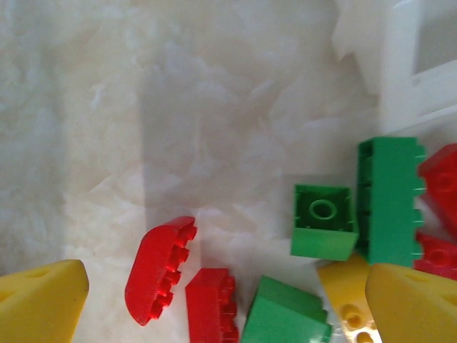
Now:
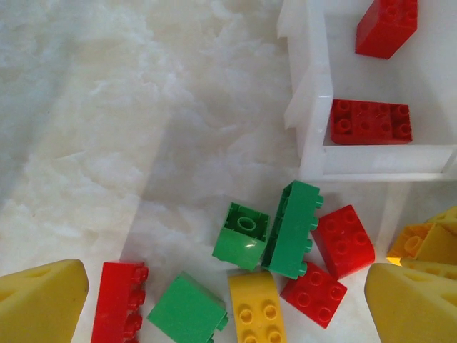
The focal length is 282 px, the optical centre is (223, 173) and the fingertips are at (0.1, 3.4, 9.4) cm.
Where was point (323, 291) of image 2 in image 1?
[452, 272]
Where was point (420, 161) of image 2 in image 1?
out of view
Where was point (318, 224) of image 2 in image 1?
[427, 187]
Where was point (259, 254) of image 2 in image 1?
[350, 244]
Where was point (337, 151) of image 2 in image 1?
[438, 74]
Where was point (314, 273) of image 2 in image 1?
[435, 251]
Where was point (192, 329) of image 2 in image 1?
[295, 341]
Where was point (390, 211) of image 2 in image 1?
out of view
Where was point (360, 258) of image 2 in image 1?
out of view
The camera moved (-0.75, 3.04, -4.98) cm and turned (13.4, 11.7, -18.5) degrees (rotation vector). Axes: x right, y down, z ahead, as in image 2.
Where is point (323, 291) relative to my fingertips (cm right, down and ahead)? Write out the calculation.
Match in image 1: (452, 272)
Lens distortion: small
Without the rotation = (452, 272) rotated by (-13.4, -11.7, 18.5) degrees = (342, 398)
Disparity in y = 398 - 291 = 107 px
Pixels from centre = 398 - 173 = 225 px
Depth = (focal length * move down - pixels from centre * move ahead) / disparity = (282 * 3.04 - 225 * (-4.98)) / 107 = (857.28 - (-1120.5)) / 107 = 1977.78 / 107 = 18.5 cm
Right of the camera = (x - centre x) * depth / focal length = (323 - 223) * 18.5 / 282 = 6.6 cm
Down from the camera = (y - centre y) * depth / focal length = (291 - 173) * 18.5 / 282 = 7.7 cm
Offset = (right, down, depth) - fingertips = (6.6, 7.7, 18.5) - (0.1, 3.4, 9.4) = (6.5, 4.3, 9.1) cm
Between the fingers? no
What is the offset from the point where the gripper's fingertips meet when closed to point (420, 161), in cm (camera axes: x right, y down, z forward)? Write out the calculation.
Match in image 1: out of view, so can't triangulate
Estimated depth ≈ 19.3 cm
Right of the camera = (x - centre x) * depth / focal length = (420 - 223) * 19.3 / 282 = 13.5 cm
Down from the camera = (y - centre y) * depth / focal length = (161 - 173) * 19.3 / 282 = -0.8 cm
Offset = (right, down, depth) - fingertips = (13.5, -0.8, 19.3) - (0.1, 3.4, 9.4) = (13.4, -4.2, 9.9) cm
Between the fingers? no
